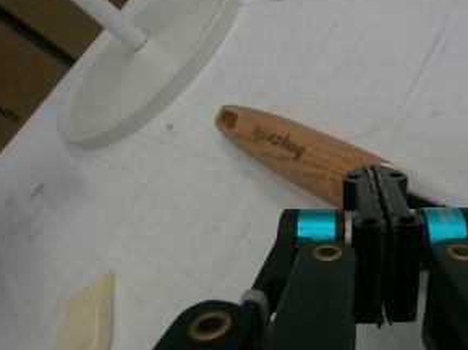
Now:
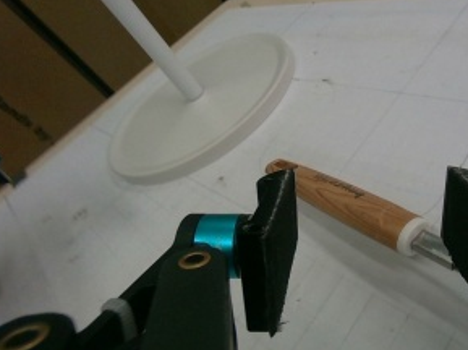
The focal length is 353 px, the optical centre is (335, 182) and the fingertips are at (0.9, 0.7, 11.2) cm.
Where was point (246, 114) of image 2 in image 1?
[190, 50]
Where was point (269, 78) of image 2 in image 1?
[214, 7]
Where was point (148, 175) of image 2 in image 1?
[96, 136]
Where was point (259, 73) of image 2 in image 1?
[203, 5]
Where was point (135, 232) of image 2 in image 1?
[88, 199]
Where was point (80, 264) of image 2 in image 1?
[38, 241]
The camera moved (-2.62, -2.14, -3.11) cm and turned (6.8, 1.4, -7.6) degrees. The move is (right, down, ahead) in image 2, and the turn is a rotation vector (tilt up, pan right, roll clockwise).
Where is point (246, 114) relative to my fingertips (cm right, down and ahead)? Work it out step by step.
In image 1: (190, 50)
Lens distortion: small
With the camera's turn undone = (190, 50) rotated by (-6.8, -1.4, 7.6) degrees = (201, 77)
Disparity in x = 201 - 246 = -45 px
Pixels from centre = 201 - 335 = -134 px
Depth = (focal length * move right - pixels from centre * move ahead) / disparity = (353 * (-2.62) - (-134) * (-3.11)) / (-45) = (-924.86 - 416.74) / (-45) = -1341.6 / (-45) = 29.8 cm
Right of the camera = (x - centre x) * depth / focal length = (246 - 335) * 29.8 / 353 = -7.5 cm
Down from the camera = (y - centre y) * depth / focal length = (114 - 182) * 29.8 / 353 = -5.7 cm
From the fingertips = (right, down, depth) - fingertips = (-7.5, -5.7, 29.8) - (0.9, 0.7, 11.2) = (-8.4, -6.4, 18.6) cm
If I closed now, would that point be between the fingertips? no
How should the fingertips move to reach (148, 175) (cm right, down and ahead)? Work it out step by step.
In image 1: (96, 136)
Lens distortion: small
With the camera's turn undone = (96, 136) rotated by (-6.8, -1.4, 7.6) degrees = (92, 146)
Disparity in x = 92 - 148 = -56 px
Pixels from centre = 92 - 335 = -243 px
Depth = (focal length * move right - pixels from centre * move ahead) / disparity = (353 * (-2.62) - (-243) * (-3.11)) / (-56) = (-924.86 - 755.73) / (-56) = -1680.59 / (-56) = 30.0 cm
Right of the camera = (x - centre x) * depth / focal length = (148 - 335) * 30.0 / 353 = -15.9 cm
Down from the camera = (y - centre y) * depth / focal length = (175 - 182) * 30.0 / 353 = -0.6 cm
From the fingertips = (right, down, depth) - fingertips = (-15.9, -0.6, 30.0) - (0.9, 0.7, 11.2) = (-16.8, -1.3, 18.8) cm
If I closed now, would that point be between the fingertips? no
